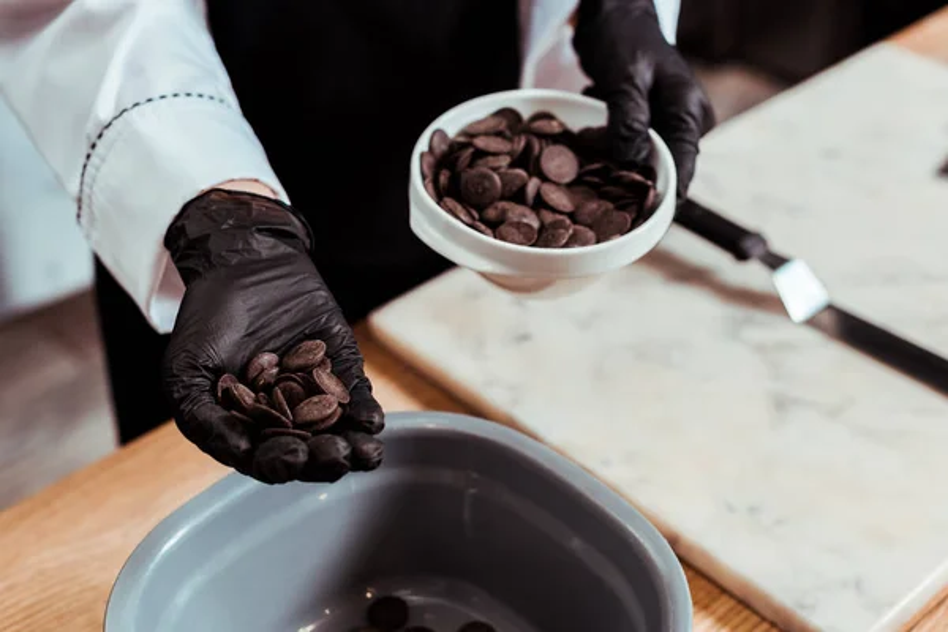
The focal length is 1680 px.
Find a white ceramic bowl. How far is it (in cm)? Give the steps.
Position in the image: (526, 258)
Endpoints: (410, 191), (669, 223)
Size in pixels = √((669 − 410)² + (223 − 191)²) = 261 px
Real size ≈ 15.0 cm
Distance = focal length × real size / size in pixels = 1680 × 15.0 / 261 = 96.6 cm
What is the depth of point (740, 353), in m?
1.057
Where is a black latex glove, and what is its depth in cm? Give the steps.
Position in the image: (248, 323)
Endpoints: (229, 193), (277, 481)
Size in pixels = √((277 − 229)² + (481 − 193)²) = 292 px
Real size ≈ 15.8 cm
Distance = focal length × real size / size in pixels = 1680 × 15.8 / 292 = 90.9 cm
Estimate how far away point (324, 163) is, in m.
1.180
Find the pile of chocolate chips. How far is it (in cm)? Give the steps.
Position in the image: (536, 182)
Endpoints: (422, 160), (656, 204)
Size in pixels = √((656 − 422)² + (204 − 160)²) = 238 px
Real size ≈ 14.2 cm
Distance = focal length × real size / size in pixels = 1680 × 14.2 / 238 = 100.2 cm
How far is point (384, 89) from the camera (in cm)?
117.2
